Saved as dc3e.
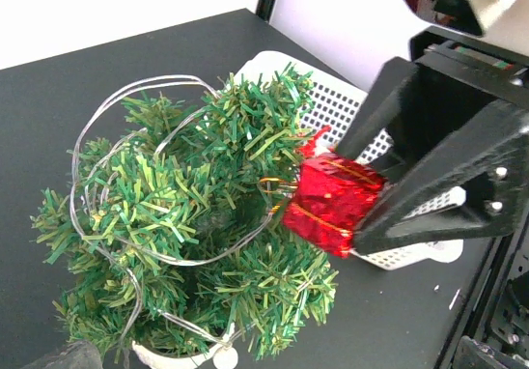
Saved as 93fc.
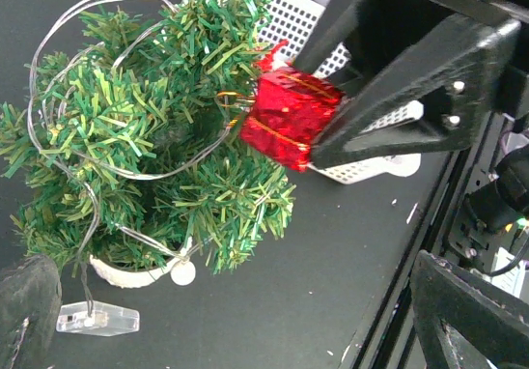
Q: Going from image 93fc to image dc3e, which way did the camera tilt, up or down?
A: up
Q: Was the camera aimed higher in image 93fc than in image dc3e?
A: no
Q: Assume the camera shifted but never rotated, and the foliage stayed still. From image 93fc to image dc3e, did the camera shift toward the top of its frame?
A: yes
